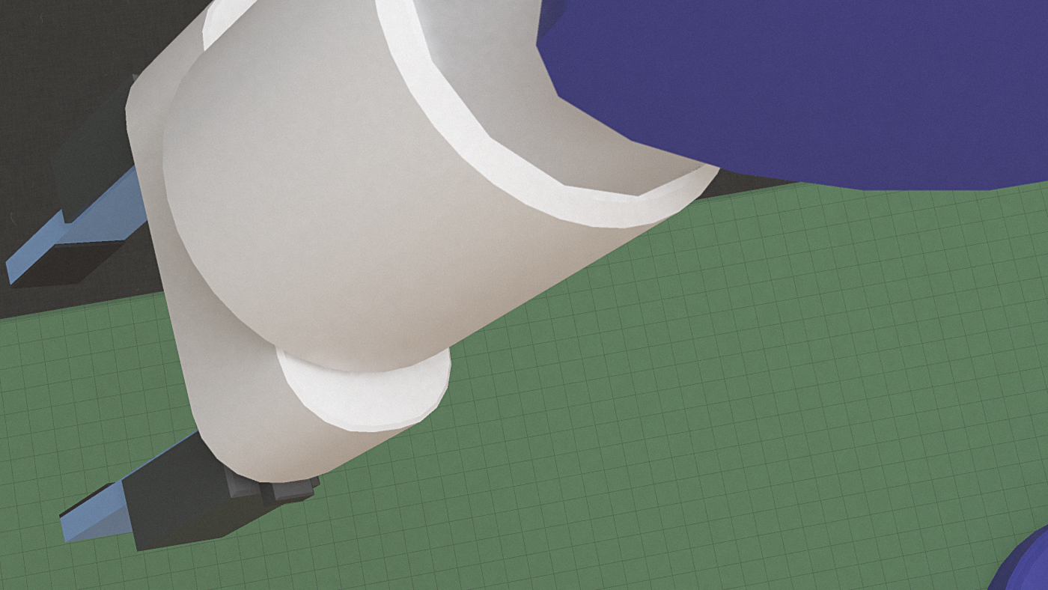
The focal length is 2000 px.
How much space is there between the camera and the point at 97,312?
74.9cm

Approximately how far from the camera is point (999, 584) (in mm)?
720

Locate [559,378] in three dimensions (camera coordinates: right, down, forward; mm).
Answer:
(13, 31, 751)

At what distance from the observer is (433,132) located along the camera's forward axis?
293mm

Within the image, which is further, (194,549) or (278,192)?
(194,549)

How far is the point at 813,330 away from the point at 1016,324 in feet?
0.256

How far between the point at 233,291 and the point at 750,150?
0.352 feet

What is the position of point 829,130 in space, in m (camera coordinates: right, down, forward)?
(0.040, -0.022, 0.264)

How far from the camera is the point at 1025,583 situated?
70.5cm

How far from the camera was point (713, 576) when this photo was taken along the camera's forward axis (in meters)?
0.736

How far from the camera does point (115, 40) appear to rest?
1.683 metres

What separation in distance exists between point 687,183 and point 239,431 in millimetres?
107

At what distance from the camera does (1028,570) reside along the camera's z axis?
707 mm

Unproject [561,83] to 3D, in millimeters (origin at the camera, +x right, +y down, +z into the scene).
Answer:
(5, -27, 260)

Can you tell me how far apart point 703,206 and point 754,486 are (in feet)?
0.358

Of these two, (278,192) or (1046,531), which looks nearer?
(278,192)

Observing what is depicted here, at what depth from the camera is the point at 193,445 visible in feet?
1.311

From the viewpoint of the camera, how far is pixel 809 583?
2.419 feet

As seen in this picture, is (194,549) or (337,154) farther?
(194,549)

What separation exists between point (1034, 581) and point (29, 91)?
1162 millimetres

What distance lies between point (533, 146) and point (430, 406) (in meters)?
0.089
